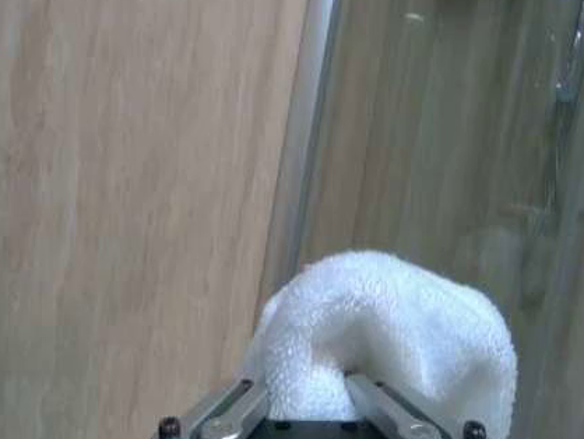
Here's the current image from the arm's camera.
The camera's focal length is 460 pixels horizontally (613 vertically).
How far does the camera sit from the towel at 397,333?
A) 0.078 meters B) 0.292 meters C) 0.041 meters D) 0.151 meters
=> D
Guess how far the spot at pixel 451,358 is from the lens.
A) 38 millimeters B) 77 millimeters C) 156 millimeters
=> C
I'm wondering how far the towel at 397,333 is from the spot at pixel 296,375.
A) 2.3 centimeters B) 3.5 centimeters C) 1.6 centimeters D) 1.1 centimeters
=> B
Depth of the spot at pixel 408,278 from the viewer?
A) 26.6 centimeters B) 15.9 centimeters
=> B
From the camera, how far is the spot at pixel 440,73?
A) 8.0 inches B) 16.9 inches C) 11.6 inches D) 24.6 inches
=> D
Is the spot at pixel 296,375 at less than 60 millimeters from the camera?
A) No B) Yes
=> A
